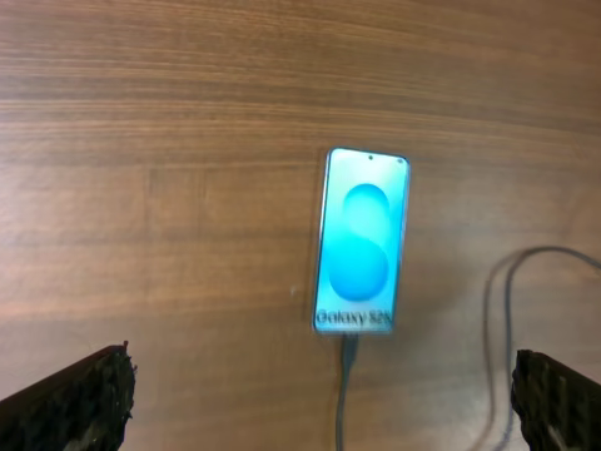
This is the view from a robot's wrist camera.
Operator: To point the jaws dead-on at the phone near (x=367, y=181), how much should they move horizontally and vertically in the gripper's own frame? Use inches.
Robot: 1.2 to the right / 1.5 down
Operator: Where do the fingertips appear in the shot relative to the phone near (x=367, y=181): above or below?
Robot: below
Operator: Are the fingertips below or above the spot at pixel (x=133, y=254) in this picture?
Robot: below
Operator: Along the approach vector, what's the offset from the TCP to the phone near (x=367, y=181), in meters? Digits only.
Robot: 0.236
